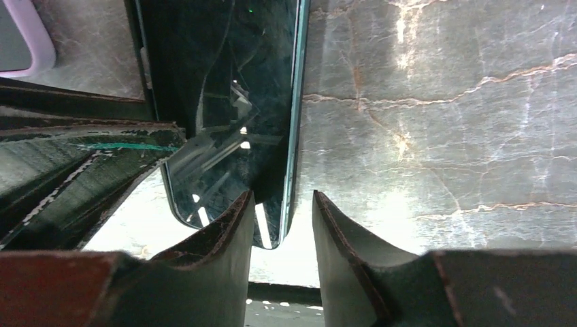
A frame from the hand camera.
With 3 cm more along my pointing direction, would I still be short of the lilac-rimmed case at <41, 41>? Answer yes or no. Yes.
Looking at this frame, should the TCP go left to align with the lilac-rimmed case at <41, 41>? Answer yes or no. Yes.
